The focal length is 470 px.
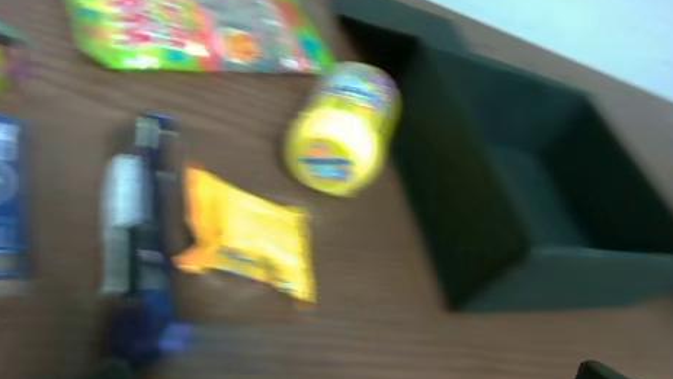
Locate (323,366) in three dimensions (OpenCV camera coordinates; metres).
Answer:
(-0.007, 0.092, 0.239)

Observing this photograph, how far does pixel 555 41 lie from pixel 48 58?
73.9cm

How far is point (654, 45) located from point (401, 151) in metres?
0.73

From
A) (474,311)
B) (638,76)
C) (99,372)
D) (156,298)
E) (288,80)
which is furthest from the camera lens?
(638,76)

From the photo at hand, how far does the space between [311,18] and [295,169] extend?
0.762 ft

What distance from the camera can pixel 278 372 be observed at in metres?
0.23

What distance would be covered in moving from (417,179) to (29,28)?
0.27m

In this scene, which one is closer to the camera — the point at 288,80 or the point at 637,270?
the point at 637,270

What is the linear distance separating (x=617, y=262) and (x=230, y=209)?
23.9cm

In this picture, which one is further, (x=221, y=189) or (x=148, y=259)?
(x=221, y=189)

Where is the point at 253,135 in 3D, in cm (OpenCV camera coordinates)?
(-5.7, -3.7, 32.9)

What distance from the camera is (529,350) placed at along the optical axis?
31.0 centimetres

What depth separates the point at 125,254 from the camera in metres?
0.21

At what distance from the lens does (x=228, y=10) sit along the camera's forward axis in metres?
0.37

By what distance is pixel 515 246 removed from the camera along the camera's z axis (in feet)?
0.85

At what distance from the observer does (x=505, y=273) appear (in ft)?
0.87

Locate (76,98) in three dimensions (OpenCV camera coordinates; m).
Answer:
(-0.153, -0.054, 0.284)

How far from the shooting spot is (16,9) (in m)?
0.31

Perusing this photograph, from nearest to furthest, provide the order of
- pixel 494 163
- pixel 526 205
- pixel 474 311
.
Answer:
pixel 494 163
pixel 474 311
pixel 526 205

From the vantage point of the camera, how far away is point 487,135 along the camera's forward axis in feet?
1.48

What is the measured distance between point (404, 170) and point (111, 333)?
9.21 inches

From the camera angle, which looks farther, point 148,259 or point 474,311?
point 474,311

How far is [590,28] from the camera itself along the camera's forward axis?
773 millimetres
